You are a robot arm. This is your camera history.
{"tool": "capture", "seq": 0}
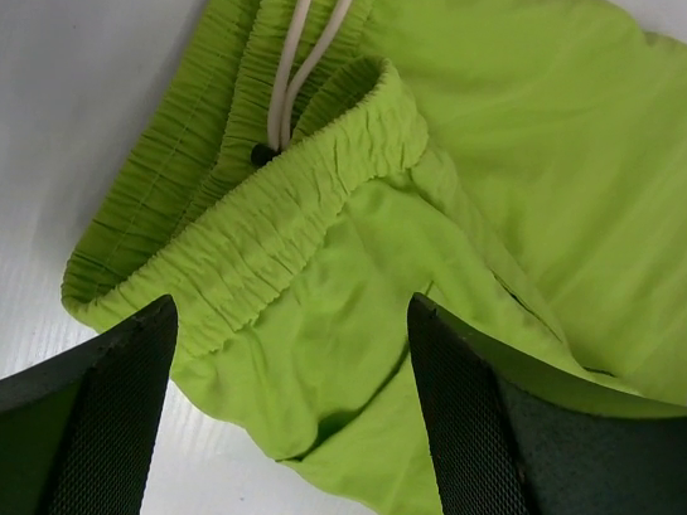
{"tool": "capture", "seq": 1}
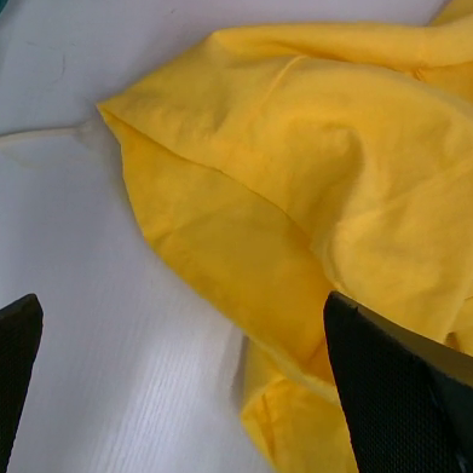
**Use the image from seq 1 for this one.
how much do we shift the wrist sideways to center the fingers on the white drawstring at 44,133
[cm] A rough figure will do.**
left 9

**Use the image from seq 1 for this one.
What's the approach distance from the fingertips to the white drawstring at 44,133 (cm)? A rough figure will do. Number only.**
18

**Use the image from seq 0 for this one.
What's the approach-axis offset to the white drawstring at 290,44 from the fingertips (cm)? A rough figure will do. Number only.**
11

